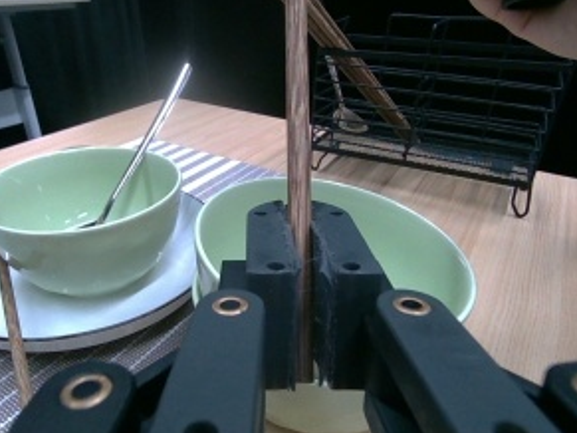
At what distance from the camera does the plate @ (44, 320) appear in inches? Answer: 9.7 inches
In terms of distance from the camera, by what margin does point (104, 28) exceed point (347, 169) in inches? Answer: 66.8 inches
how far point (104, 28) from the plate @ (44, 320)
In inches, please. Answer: 92.0 inches
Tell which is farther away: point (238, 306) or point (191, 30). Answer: Point (191, 30)
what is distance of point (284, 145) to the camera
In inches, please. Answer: 20.9 inches
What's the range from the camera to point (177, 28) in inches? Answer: 57.3 inches
